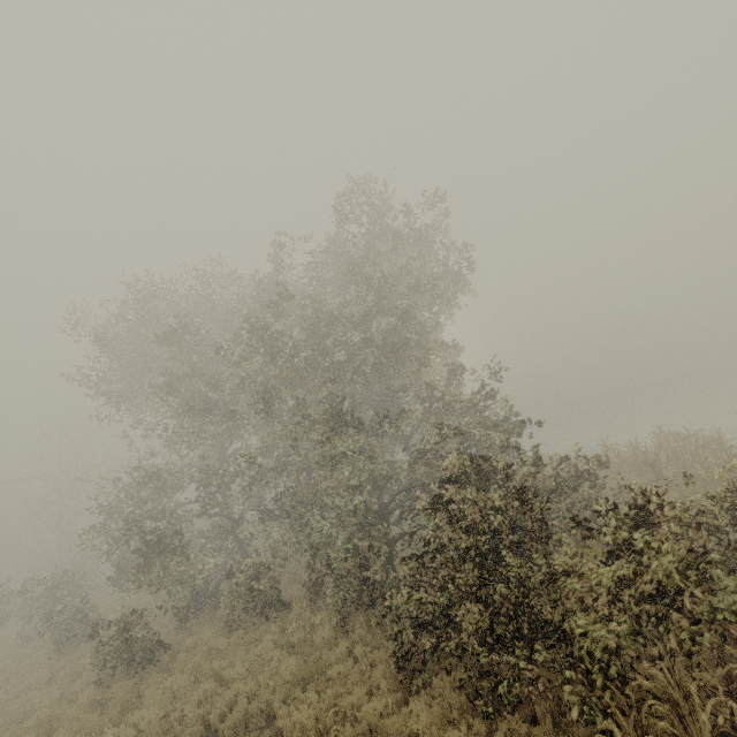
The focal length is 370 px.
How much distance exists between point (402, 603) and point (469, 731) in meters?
2.48

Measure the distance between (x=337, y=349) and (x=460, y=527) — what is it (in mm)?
7497

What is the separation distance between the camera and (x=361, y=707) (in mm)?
8250

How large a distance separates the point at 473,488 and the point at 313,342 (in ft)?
25.5

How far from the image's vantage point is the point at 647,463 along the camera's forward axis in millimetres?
17688

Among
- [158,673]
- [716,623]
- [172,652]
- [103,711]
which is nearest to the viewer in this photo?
[716,623]

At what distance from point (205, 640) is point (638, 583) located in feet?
49.4

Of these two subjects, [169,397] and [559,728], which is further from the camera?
[169,397]

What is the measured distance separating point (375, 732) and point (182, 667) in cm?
851

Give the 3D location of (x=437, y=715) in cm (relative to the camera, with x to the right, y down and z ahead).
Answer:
(129, 653, 693)

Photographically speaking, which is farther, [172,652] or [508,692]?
[172,652]

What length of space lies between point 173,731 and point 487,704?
8.40 metres

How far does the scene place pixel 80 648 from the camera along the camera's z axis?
16.7 m

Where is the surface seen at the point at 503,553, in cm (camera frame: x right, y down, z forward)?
(246, 336, 670)

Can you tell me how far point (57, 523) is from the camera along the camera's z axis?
33156 millimetres

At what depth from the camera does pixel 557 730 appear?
6.51m

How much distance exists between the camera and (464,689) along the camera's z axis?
22.0ft

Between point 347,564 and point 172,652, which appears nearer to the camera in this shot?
point 347,564

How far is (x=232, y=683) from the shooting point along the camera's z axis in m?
11.0

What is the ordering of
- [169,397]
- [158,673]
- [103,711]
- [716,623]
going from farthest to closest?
1. [169,397]
2. [158,673]
3. [103,711]
4. [716,623]

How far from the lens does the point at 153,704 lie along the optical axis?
10.6 m
